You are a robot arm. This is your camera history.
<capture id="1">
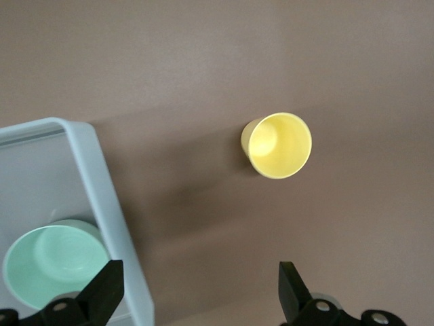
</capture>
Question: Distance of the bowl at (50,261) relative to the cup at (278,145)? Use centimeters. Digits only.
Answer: 36.5

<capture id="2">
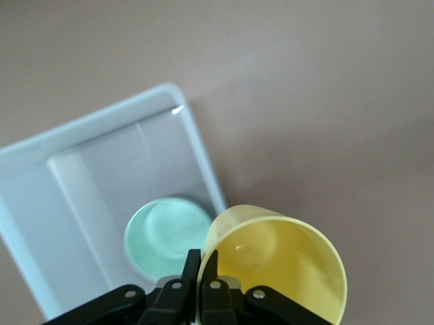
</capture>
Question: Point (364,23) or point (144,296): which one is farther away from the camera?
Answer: point (364,23)

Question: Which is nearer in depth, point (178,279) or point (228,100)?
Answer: point (178,279)

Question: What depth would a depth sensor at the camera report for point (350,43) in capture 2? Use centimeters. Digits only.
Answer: 33.1

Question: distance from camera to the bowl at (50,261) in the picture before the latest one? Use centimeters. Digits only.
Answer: 37.1

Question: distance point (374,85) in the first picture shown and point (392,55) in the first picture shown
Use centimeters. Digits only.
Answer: 4.9

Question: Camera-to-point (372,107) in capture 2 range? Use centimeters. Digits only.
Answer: 34.4

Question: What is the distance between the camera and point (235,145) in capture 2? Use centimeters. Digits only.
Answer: 36.2

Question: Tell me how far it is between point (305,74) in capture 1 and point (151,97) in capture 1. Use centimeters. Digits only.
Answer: 21.6

